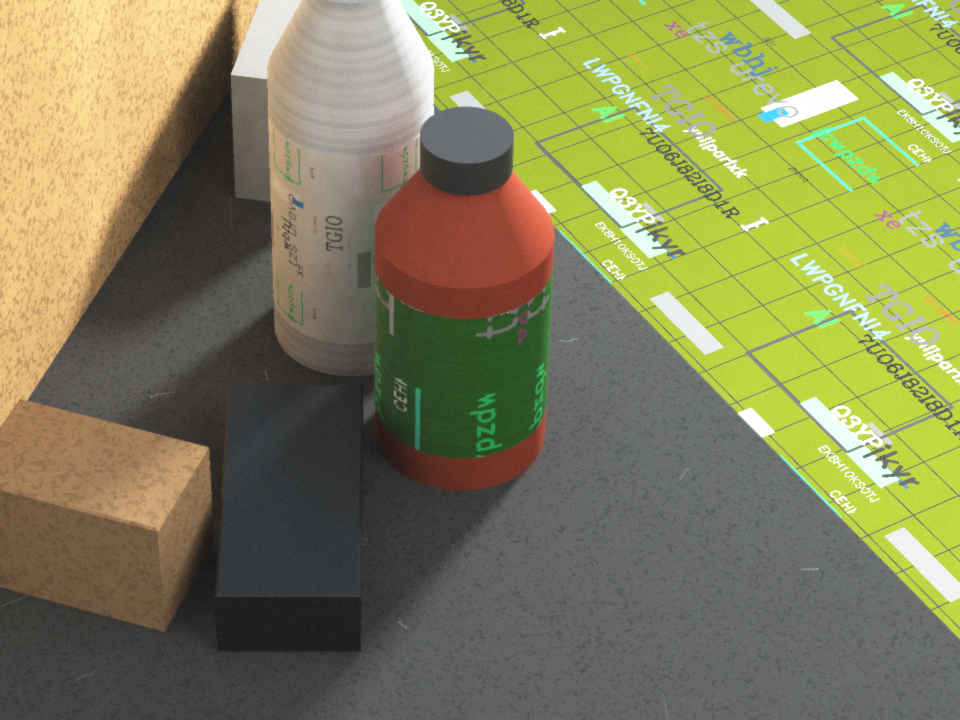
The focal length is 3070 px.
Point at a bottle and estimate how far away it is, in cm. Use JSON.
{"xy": [462, 310], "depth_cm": 98.9}
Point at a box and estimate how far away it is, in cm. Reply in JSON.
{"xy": [101, 514], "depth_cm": 96.3}
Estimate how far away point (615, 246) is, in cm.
215.5
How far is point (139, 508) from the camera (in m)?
0.965
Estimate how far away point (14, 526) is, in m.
0.980
